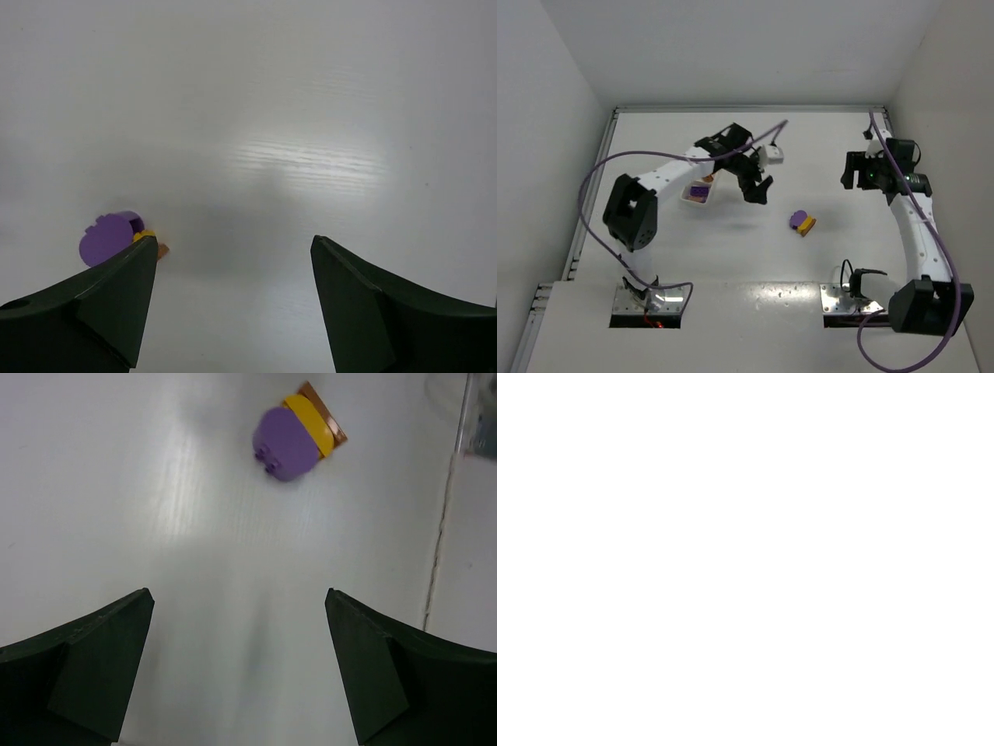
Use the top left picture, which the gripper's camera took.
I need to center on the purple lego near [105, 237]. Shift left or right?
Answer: left
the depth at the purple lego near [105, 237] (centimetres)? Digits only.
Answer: 31.6
